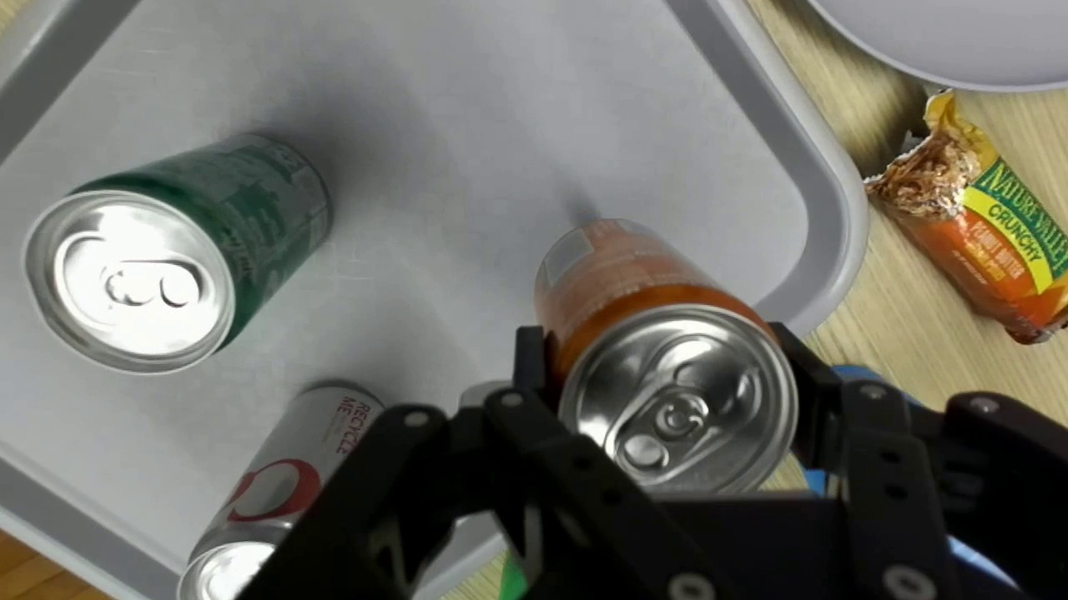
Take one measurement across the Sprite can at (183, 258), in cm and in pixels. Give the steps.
Actual span ≈ 5.7 cm
Edge pixels: (154, 162), (213, 353)
Span in pixels = √((213 − 154)² + (353 − 162)²) = 200 px
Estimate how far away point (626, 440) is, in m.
0.143
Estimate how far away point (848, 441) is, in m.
0.097
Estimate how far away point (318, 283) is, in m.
0.276
